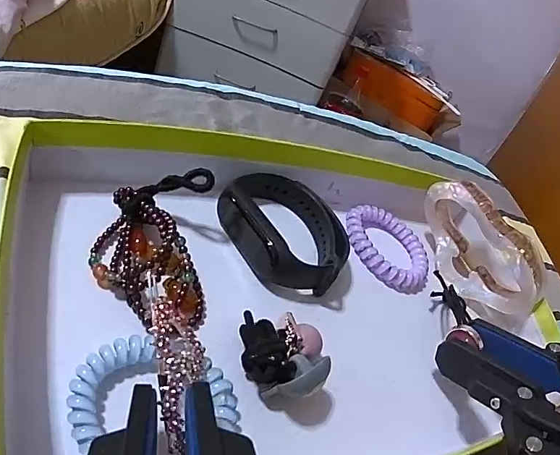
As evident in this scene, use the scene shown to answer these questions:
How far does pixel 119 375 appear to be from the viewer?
0.131 meters

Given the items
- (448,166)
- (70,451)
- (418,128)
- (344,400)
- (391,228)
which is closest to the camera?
(70,451)

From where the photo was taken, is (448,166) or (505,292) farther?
(448,166)

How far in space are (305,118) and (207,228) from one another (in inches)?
5.82

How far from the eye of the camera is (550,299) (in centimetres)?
31.0

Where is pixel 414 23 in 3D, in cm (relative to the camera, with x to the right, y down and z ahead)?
(43.7, -61.4, 121.4)

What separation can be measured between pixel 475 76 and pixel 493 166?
29.0cm

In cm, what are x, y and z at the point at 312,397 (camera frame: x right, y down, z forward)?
(1.4, 6.3, 15.9)

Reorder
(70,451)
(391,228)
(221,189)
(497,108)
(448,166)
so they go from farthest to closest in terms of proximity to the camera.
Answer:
1. (497,108)
2. (448,166)
3. (391,228)
4. (221,189)
5. (70,451)

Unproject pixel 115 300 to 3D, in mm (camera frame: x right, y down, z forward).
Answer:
(-59, 26, 150)

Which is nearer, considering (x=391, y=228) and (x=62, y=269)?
(x=62, y=269)

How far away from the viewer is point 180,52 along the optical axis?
955 millimetres

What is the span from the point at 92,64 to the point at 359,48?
714 millimetres

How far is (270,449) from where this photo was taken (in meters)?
0.137

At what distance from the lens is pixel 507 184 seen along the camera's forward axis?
121.7 centimetres

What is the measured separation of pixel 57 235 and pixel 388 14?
131.0 centimetres

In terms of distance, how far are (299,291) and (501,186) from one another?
0.317 meters

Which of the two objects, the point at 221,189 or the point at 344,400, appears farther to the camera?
the point at 221,189

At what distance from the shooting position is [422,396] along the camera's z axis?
0.607ft

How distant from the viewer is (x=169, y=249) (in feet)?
0.545

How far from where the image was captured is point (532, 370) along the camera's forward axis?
171 millimetres

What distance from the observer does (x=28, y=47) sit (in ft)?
1.799

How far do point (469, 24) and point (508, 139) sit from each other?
1.231ft
